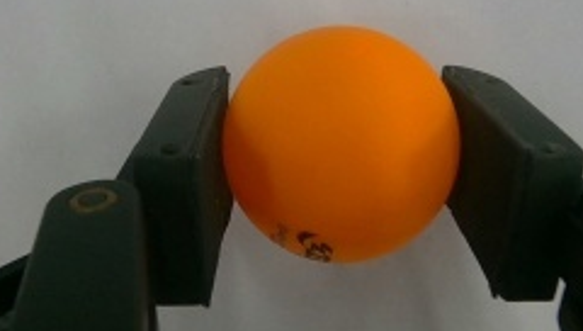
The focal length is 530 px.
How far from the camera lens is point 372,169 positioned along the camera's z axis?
0.084 metres

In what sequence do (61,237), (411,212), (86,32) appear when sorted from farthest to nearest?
1. (86,32)
2. (411,212)
3. (61,237)

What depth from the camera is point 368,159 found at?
8.4 centimetres

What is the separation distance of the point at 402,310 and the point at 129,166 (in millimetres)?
69

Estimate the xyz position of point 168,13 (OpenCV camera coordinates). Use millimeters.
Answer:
(-27, -34, 116)

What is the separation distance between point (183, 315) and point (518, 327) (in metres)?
0.073

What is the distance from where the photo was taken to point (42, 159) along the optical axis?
0.389 feet

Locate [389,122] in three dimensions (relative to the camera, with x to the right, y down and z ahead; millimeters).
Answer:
(16, -7, 84)

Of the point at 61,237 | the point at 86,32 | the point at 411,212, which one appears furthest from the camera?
the point at 86,32

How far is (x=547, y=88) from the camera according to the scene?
114 mm

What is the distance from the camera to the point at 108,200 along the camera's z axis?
0.241ft

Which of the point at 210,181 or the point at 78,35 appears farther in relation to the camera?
the point at 78,35

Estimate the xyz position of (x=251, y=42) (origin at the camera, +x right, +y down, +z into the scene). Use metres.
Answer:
(-0.009, -0.027, 0.116)

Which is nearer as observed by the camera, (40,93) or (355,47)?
(355,47)

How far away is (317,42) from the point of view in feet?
0.294

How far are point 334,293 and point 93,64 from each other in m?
0.074

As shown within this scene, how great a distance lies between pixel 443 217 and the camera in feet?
0.380

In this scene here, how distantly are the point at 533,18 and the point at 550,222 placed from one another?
57 mm

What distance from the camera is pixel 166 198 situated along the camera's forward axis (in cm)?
7.7

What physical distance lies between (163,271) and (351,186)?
0.032 m

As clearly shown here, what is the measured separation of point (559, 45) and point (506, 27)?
0.012 m

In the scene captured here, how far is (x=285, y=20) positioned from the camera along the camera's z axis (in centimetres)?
11.5

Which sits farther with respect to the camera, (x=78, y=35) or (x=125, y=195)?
(x=78, y=35)
